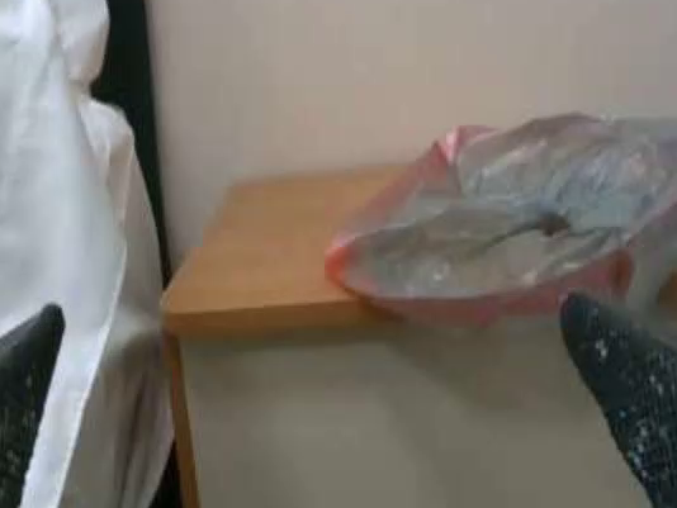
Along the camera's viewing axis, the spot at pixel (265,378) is 0.46 m out.
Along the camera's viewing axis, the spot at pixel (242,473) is 0.48 m out.
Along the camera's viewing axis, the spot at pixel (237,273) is 0.49 m out.
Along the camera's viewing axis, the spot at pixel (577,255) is 0.42 m out.
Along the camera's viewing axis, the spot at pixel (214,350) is 0.45 m out.
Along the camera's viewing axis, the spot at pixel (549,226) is 0.46 m out.
